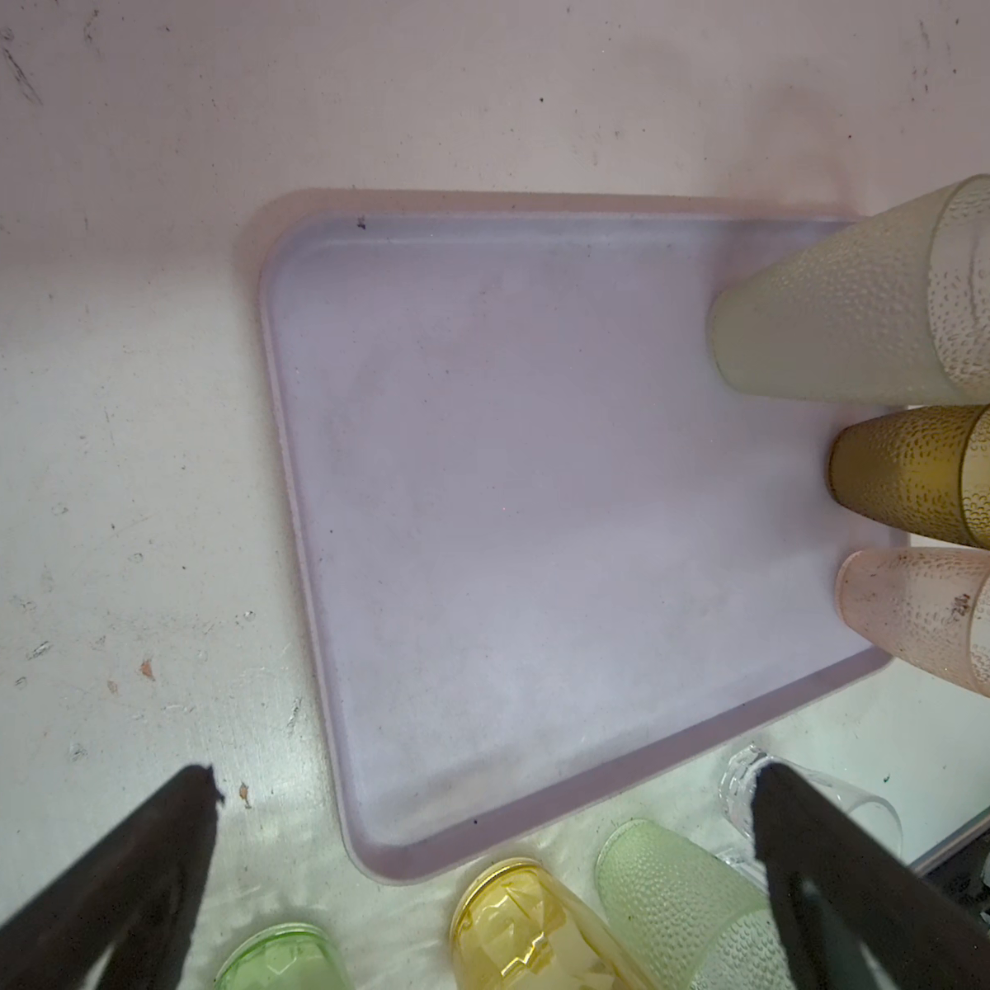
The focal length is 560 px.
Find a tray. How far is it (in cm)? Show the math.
Position in the image: (575, 534)
Endpoints: (549, 215), (638, 780)
Apparent span = sqrt((638 - 549)^2 + (780 - 215)^2) = 572 px
Real span ≈ 27.3 cm
Distance from the camera = focal length * real span / apparent span = 560 * 27.3 / 572 = 26.7 cm
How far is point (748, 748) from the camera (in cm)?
34.4
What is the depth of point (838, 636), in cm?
36.5
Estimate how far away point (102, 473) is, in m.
0.200
